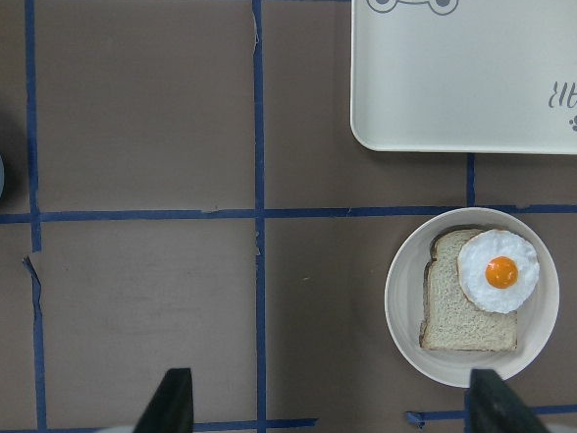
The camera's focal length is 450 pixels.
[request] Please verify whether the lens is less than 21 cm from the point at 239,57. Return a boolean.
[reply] False
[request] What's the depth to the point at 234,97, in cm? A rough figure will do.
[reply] Approximately 50 cm
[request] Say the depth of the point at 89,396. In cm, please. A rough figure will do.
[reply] Approximately 50 cm
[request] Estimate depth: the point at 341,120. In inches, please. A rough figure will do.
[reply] Approximately 20 in
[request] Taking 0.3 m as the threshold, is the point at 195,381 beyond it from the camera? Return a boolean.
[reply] True
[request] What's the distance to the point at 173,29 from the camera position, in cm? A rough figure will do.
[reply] Approximately 49 cm
